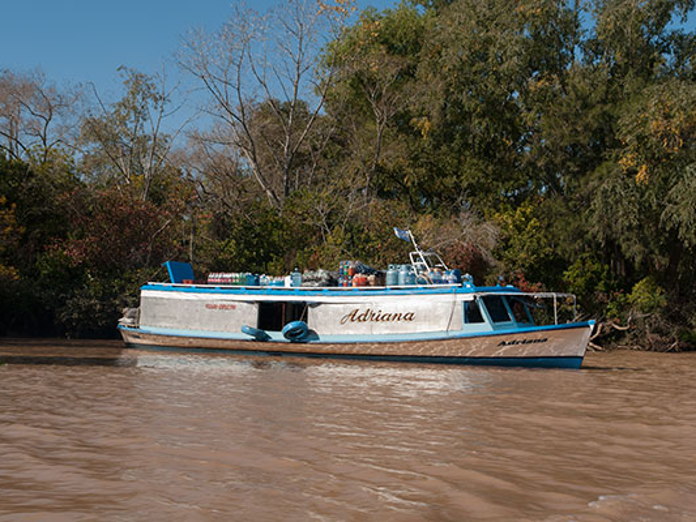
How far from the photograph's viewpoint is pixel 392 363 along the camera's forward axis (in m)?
17.5

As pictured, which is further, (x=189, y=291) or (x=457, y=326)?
(x=189, y=291)

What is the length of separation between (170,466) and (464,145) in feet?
80.5

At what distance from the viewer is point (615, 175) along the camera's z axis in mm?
24189

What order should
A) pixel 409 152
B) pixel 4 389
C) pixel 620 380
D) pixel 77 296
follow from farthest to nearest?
pixel 409 152 → pixel 77 296 → pixel 620 380 → pixel 4 389

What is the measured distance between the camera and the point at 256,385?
12368 millimetres

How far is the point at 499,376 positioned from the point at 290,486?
31.0 feet

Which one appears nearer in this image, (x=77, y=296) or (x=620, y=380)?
(x=620, y=380)

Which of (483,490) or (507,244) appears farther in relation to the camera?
(507,244)

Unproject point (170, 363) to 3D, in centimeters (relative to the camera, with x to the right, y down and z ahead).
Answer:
(-406, 234, 1647)

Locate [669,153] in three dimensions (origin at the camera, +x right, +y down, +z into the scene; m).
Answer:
(10.58, -3.55, 23.43)

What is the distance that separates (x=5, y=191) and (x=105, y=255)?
458 cm

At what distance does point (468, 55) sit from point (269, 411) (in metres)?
21.3

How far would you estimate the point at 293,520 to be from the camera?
4895mm

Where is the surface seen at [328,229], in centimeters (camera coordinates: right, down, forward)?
(-77, -126, 2816)

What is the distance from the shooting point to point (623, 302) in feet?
85.0

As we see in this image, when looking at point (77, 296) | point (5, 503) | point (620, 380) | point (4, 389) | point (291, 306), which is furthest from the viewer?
point (77, 296)

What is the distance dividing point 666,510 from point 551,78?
24515 mm

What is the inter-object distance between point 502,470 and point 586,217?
2123 cm

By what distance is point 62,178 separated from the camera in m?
28.2

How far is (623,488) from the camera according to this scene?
578 centimetres

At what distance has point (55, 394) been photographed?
10.4 meters

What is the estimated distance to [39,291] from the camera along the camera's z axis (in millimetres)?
24706
